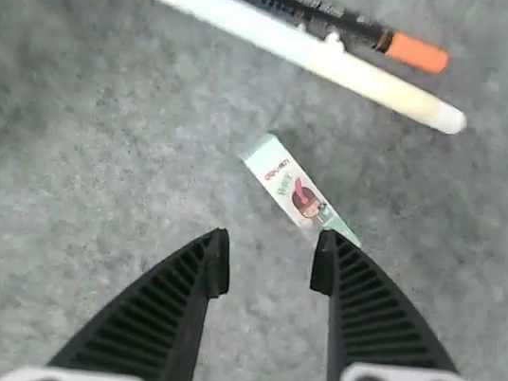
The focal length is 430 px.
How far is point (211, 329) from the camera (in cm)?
18.8
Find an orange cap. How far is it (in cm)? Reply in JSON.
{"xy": [406, 49], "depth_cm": 18.0}
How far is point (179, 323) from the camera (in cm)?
9.1
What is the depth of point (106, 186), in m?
0.175
